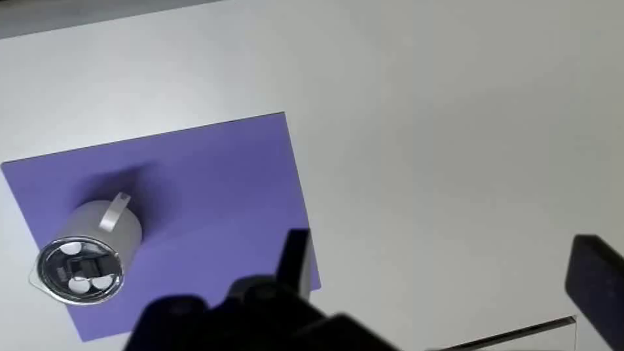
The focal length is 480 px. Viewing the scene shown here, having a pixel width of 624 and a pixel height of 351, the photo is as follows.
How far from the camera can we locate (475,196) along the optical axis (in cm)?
66.0

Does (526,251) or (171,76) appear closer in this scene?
(171,76)

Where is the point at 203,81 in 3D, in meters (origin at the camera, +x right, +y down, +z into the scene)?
(-0.122, -0.107, 0.565)

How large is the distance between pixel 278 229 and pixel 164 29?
0.28 metres

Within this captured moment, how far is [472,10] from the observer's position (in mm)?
569

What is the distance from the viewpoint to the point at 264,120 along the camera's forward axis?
0.59 m

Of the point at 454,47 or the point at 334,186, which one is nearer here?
the point at 454,47

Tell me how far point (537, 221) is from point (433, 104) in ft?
0.83

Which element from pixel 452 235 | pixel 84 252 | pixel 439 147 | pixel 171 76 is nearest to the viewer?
pixel 84 252

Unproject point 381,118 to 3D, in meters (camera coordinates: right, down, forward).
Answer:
(0.088, -0.072, 0.604)

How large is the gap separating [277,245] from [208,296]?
0.394ft

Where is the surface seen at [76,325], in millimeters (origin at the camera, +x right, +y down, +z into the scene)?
(-309, 199, 656)

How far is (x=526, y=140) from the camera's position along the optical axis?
640 millimetres

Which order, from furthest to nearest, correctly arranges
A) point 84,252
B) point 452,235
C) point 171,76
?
1. point 452,235
2. point 171,76
3. point 84,252

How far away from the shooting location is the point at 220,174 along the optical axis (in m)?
0.61

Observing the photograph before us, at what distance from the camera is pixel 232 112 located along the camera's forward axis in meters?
0.58

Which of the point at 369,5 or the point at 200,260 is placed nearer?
the point at 369,5

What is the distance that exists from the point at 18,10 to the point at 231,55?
21.7 cm

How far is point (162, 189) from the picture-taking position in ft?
1.98

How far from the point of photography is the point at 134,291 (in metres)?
0.65

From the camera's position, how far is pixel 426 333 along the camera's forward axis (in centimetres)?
73.7

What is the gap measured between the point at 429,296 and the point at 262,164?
0.33 m

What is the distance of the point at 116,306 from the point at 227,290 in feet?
0.47
